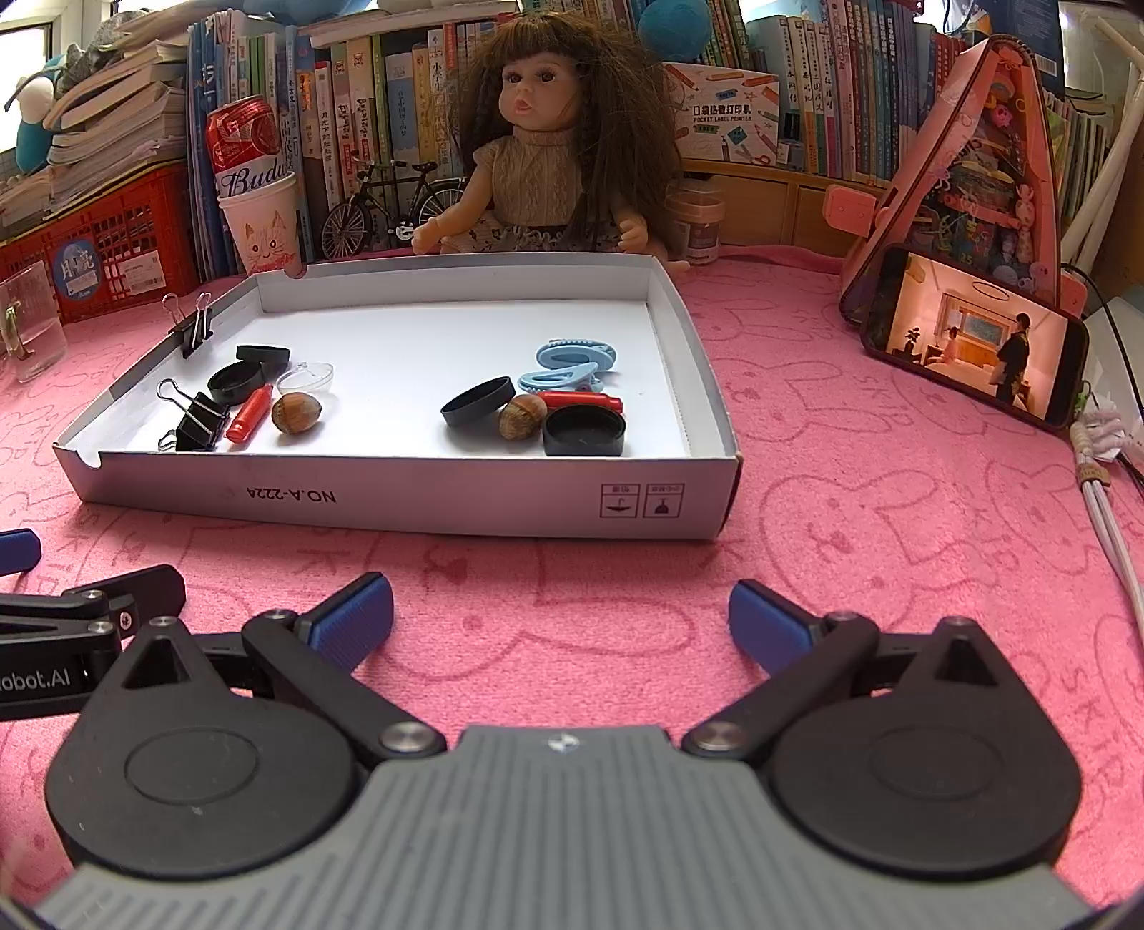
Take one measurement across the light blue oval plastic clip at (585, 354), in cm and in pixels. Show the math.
Real size ≈ 4.0 cm
Edge pixels: (537, 352), (615, 356)
Size in the image = √((615 - 537)² + (356 - 352)²) = 78 px
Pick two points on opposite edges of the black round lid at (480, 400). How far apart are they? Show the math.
Real size ≈ 3.3 cm
Edge pixels: (443, 418), (513, 386)
Size in the image = √((513 - 443)² + (418 - 386)²) = 77 px
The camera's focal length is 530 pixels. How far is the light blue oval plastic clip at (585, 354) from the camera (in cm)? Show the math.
Distance = focal length × real size / size in the image = 530 × 4.0 / 78 = 27.2 cm
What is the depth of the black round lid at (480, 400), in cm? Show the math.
Distance = focal length × real size / size in the image = 530 × 3.3 / 77 = 22.7 cm
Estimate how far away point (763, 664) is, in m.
0.114
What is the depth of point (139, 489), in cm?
17.6
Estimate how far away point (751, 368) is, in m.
0.288
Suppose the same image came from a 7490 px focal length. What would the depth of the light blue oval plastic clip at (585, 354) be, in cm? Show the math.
Distance = focal length × real size / size in the image = 7490 × 4.0 / 78 = 384.1 cm
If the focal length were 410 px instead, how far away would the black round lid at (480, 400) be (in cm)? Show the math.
Distance = focal length × real size / size in the image = 410 × 3.3 / 77 = 17.6 cm
